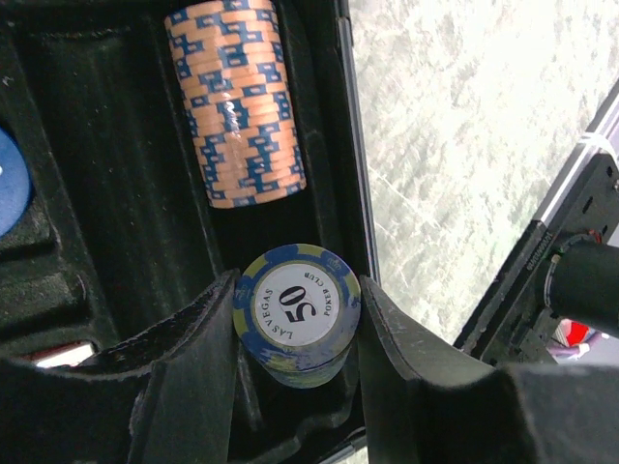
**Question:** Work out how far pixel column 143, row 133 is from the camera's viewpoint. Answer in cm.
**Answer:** 16.3

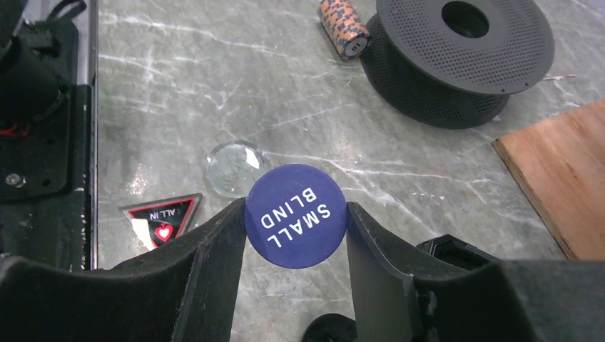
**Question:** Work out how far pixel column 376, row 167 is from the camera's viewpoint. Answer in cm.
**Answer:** 32.1

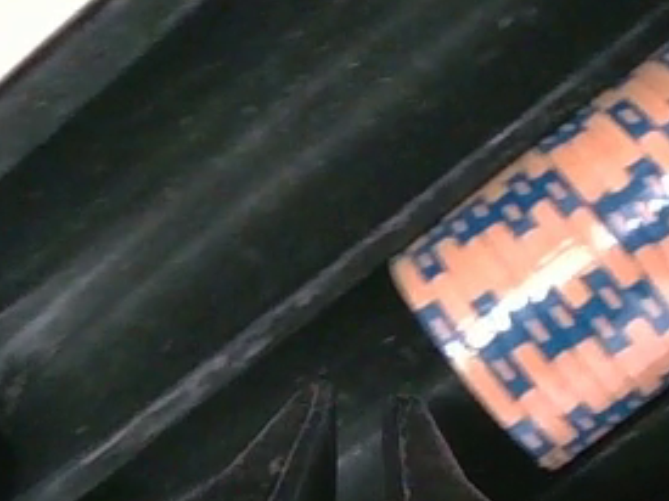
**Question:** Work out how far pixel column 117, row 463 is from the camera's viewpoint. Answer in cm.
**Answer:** 16.8

